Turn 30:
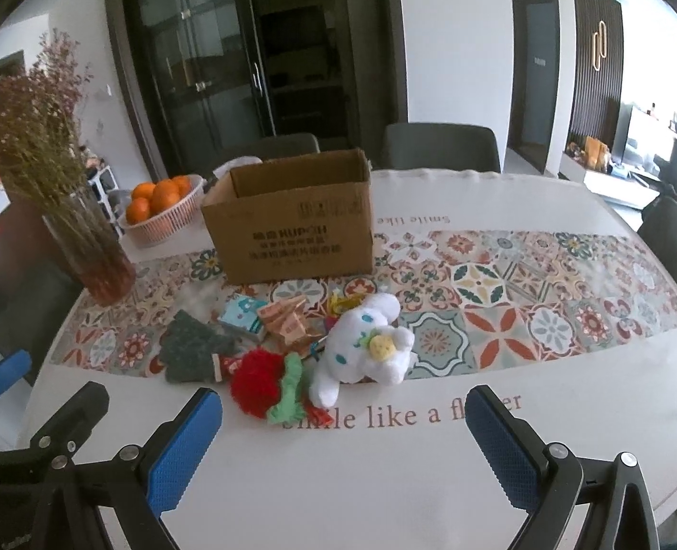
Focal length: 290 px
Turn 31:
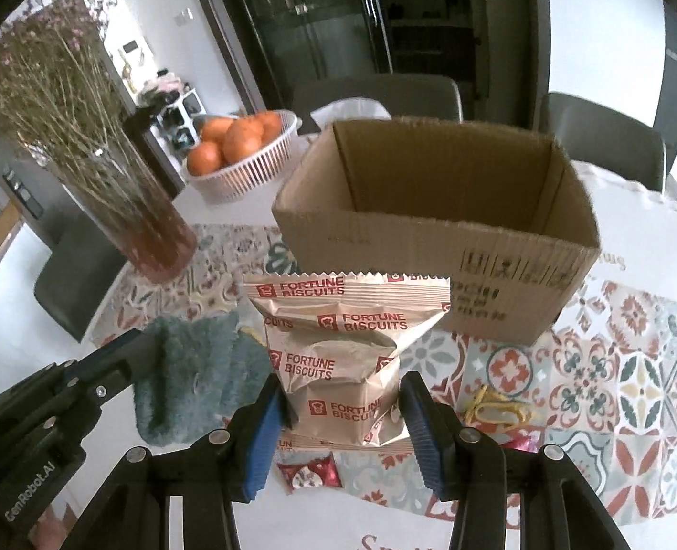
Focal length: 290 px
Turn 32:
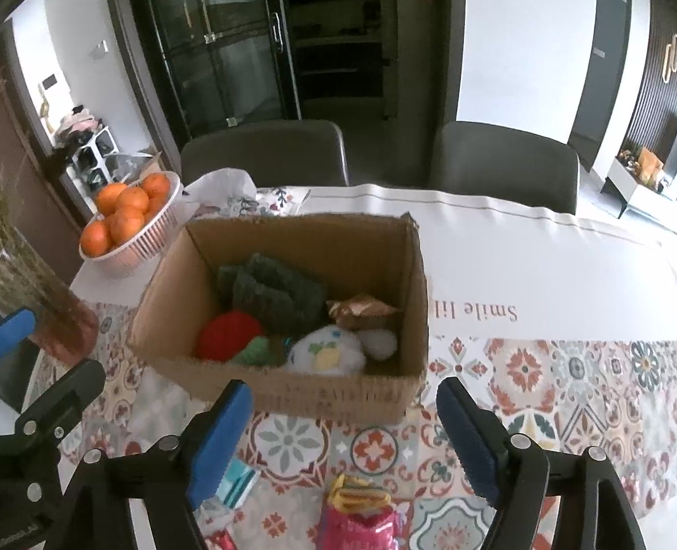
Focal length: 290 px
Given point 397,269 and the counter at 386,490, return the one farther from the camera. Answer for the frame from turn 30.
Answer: Point 397,269 is farther.
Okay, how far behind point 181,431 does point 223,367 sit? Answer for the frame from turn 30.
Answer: I'd say 9.7 in.
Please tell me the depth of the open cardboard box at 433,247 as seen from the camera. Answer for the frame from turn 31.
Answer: 7.4 in, roughly.
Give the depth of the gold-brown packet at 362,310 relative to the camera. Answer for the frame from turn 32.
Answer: About 11.2 in.
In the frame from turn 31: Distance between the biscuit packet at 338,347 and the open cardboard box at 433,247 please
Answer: My estimate is 4.8 in.
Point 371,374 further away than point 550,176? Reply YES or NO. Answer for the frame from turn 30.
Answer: NO
